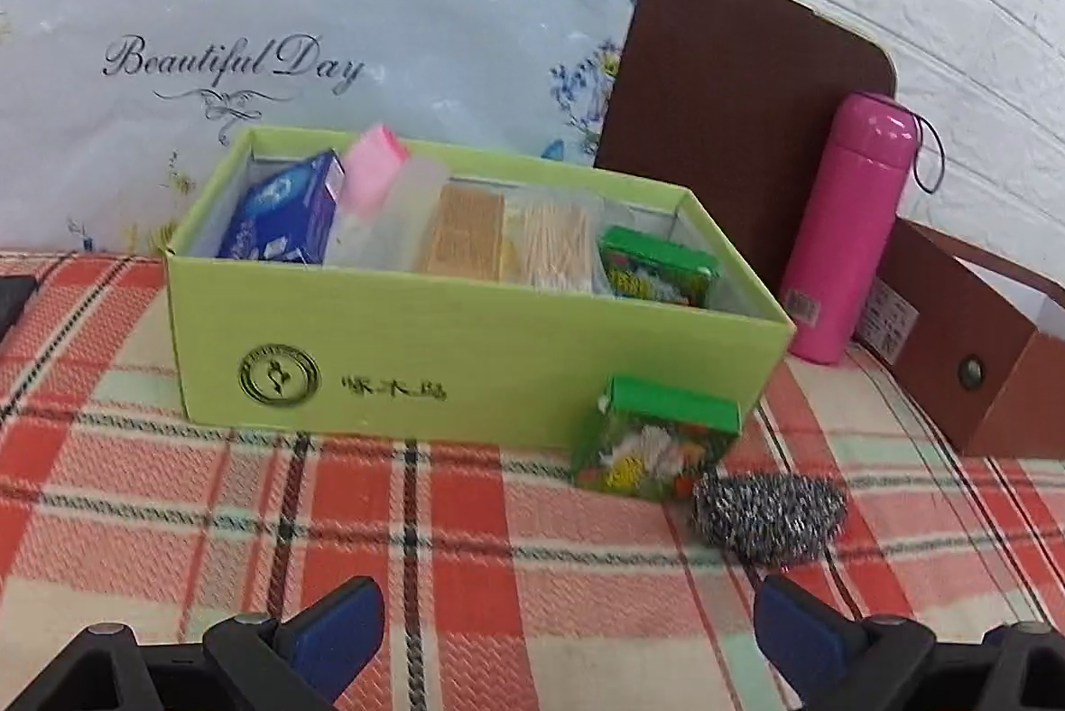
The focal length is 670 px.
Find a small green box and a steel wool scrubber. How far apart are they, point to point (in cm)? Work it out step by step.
Small green box: pixel (658, 265), depth ≈ 32.5 cm
Steel wool scrubber: pixel (768, 515), depth ≈ 28.4 cm
Difference in the image plane ≈ 12.6 cm
Depth difference = 32.5 - 28.4 = 4.1 cm
Straight-line distance = √(difference in the image plane² + depth difference²) = √(12.6² + 4.1²) = 13.3 cm
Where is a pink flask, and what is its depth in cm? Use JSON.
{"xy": [847, 224], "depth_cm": 41.4}
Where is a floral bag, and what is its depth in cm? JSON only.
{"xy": [279, 52], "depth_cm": 32.7}
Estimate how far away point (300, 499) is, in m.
0.257
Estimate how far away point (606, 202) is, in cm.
40.3
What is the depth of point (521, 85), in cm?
37.2
